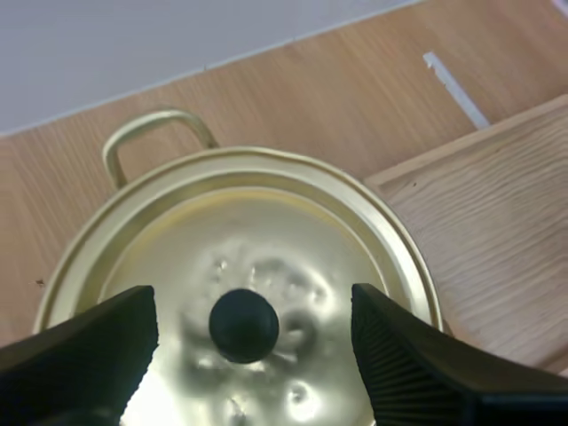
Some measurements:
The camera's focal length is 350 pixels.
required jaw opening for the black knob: 25 mm
